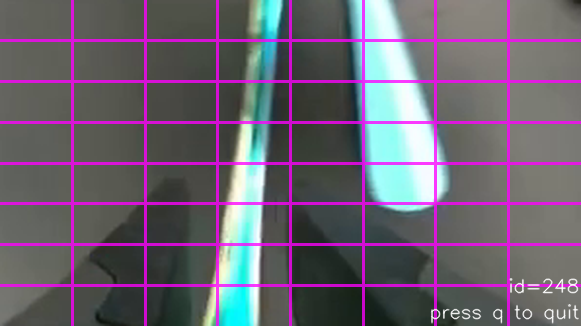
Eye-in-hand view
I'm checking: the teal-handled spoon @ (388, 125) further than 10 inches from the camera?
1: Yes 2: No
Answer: 2
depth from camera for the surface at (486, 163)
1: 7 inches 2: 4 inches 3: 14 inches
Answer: 1
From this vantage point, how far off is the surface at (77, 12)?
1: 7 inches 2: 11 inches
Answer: 1
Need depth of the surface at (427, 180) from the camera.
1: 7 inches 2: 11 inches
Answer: 1
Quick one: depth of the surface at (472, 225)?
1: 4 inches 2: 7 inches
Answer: 2
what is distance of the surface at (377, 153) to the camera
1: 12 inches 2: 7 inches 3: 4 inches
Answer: 2
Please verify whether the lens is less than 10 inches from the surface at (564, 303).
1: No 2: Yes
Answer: 2
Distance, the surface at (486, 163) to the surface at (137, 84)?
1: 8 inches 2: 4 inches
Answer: 2
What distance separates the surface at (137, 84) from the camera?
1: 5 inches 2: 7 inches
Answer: 2
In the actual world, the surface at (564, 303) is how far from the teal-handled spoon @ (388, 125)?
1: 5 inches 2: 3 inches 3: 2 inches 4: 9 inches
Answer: 2
